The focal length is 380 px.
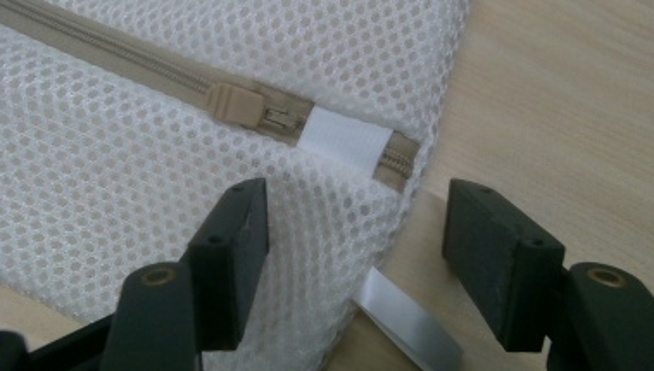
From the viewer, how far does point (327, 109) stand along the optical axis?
0.413 ft

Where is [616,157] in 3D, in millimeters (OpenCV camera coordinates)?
(97, -9, 126)

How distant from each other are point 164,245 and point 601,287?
94 mm

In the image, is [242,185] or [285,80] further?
[285,80]

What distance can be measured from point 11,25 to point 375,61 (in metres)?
0.108

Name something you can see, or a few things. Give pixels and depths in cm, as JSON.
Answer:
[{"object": "beige zip slider", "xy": [235, 104], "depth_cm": 10.1}, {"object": "white label", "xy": [409, 325], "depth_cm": 9.4}]

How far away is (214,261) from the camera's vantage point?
66mm

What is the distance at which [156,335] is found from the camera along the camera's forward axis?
5.4 centimetres

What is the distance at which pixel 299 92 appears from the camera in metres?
0.118

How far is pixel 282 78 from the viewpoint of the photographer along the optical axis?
11.4 centimetres

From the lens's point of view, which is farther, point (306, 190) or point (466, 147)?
point (466, 147)

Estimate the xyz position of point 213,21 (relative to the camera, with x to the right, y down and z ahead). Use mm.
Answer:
(-33, -48, 107)

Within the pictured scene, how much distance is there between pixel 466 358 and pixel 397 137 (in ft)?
0.241

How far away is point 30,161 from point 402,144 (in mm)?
107

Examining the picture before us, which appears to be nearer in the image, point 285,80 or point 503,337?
point 503,337

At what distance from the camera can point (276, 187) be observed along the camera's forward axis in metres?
0.099

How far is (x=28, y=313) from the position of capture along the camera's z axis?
0.095 m

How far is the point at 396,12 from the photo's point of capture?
0.110m
